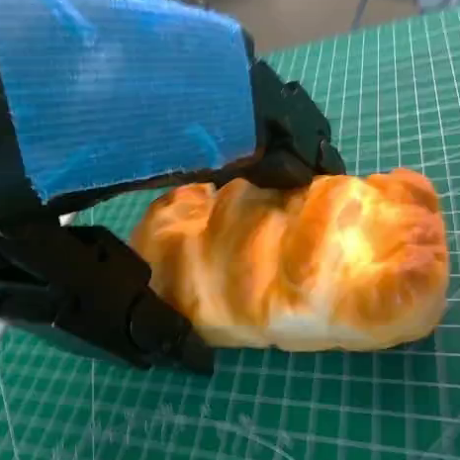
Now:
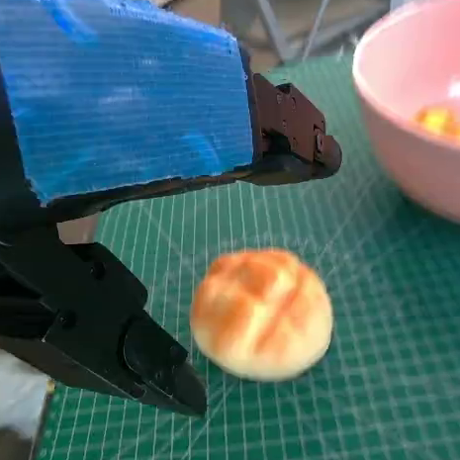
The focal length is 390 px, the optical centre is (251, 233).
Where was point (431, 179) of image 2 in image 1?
out of view
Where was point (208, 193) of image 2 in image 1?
hidden
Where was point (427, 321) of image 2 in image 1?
out of view
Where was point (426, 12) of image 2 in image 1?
out of view
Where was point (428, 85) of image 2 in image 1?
out of view
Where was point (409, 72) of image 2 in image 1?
out of view
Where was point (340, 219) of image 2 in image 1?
[433, 424]
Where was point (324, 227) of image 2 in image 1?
[386, 437]
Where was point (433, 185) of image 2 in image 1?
out of view
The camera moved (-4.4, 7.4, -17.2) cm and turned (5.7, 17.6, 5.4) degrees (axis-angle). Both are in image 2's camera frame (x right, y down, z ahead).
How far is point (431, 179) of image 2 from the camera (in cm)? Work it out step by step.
Match in image 1: out of view, so can't triangulate
Estimated depth: about 21.1 cm
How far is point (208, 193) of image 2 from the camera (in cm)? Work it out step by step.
Match in image 1: hidden, so can't triangulate
Estimated depth: about 33.8 cm
